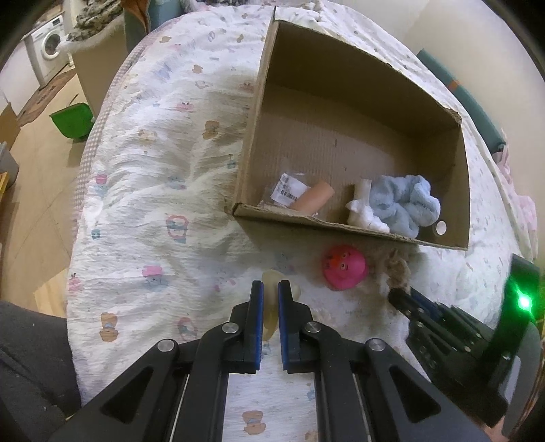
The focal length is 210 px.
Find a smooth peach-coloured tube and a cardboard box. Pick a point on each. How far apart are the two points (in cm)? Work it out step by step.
Smooth peach-coloured tube: pixel (313, 200), depth: about 20.8 cm
Cardboard box: pixel (333, 112), depth: about 24.0 cm
Gap in the image plane: about 13.5 cm
Depth gap = 24.0 - 20.8 = 3.2 cm
Total distance = sqrt(gap in the image plane^2 + depth gap^2) = sqrt(13.5^2 + 3.2^2) = 13.9 cm
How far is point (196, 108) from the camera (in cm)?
22.8
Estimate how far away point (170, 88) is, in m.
0.225
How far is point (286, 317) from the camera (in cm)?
8.7
